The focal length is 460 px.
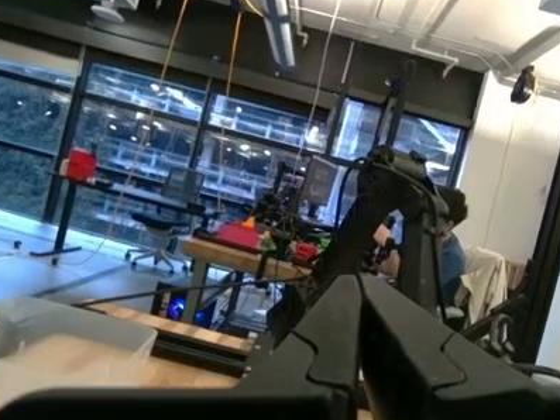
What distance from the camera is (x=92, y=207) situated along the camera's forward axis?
4827 millimetres

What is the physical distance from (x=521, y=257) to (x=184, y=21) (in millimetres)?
4167

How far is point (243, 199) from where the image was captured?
483.3 cm

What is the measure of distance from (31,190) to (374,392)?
5539 millimetres

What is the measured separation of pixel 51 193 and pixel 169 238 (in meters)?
1.42

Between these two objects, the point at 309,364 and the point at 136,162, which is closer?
the point at 309,364

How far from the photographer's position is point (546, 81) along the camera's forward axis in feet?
13.56

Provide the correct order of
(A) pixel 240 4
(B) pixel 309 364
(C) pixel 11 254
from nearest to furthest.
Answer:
(B) pixel 309 364, (C) pixel 11 254, (A) pixel 240 4

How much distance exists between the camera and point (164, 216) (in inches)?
183.11

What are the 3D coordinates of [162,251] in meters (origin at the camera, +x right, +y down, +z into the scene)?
(-1.131, 0.409, 4.587)

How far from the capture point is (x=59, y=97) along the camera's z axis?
4.96 meters

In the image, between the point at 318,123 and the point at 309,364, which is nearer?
the point at 309,364

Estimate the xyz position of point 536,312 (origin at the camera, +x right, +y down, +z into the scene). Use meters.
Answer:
(0.401, 0.160, 0.675)

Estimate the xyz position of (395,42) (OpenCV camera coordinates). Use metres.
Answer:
(1.163, -1.673, 4.509)

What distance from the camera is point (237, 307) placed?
2.93 meters

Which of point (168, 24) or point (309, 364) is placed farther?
point (168, 24)

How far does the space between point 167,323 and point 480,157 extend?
4.25 metres

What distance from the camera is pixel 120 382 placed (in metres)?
0.51

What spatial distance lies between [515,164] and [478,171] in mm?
353

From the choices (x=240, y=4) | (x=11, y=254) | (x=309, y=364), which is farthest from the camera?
(x=240, y=4)

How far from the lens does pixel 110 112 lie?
4928mm

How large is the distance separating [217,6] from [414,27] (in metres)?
2.03

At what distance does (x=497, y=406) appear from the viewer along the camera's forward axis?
4.1 centimetres
